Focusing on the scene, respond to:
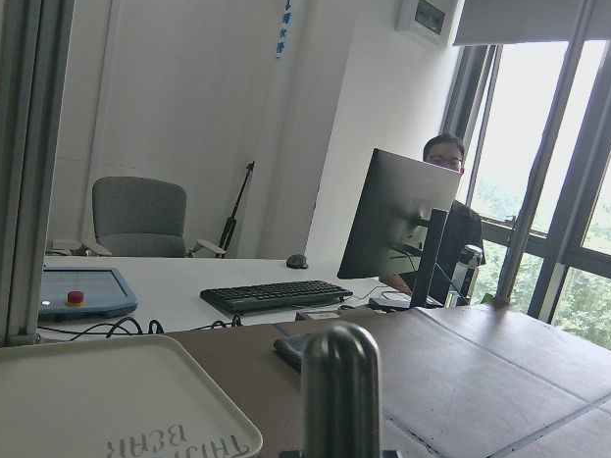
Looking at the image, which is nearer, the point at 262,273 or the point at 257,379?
the point at 257,379

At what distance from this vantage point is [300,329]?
32.15 inches

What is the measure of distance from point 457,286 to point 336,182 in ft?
4.232

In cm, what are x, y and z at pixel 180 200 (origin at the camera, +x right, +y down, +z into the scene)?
(-60.1, -13.7, 221.0)

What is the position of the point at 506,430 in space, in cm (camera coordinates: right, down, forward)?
(27.4, 27.4, 61.6)

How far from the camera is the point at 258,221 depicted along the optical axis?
2.755 meters

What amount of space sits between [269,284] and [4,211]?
843 millimetres

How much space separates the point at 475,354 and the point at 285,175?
6.291 feet

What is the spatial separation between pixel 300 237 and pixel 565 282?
1554mm

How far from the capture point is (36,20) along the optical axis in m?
0.475

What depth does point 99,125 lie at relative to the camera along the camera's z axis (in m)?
2.373

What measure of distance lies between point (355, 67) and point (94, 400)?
88.12 inches

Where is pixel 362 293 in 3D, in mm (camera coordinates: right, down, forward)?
(183, 209, 1469)

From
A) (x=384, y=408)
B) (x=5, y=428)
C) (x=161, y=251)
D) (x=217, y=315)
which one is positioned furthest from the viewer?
(x=161, y=251)

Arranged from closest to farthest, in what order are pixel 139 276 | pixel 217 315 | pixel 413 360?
pixel 413 360 → pixel 217 315 → pixel 139 276

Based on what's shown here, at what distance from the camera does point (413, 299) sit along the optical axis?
49.89 inches

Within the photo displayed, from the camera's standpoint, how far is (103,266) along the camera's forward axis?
1230 mm

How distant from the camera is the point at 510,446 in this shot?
22.68 inches

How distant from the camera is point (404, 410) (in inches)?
24.10

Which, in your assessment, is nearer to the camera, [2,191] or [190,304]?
[2,191]

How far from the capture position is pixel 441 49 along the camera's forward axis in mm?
2840

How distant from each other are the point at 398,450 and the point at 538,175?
0.975 metres

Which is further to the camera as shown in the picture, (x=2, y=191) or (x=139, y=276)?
(x=139, y=276)
